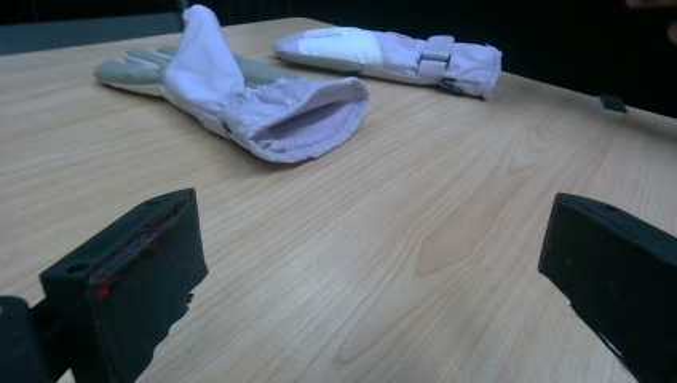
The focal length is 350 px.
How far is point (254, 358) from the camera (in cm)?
12.8
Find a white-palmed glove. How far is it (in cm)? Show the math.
Location: (443, 63)
Edge pixels: (294, 33), (499, 74)
Apparent size = sqrt((499 - 294)^2 + (74 - 33)^2) = 209 px
Physical size ≈ 22.8 cm
Depth = focal length * physical size / apparent size = 350 * 22.8 / 209 = 38.2 cm
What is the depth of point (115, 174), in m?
0.21
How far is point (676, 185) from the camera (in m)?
0.25
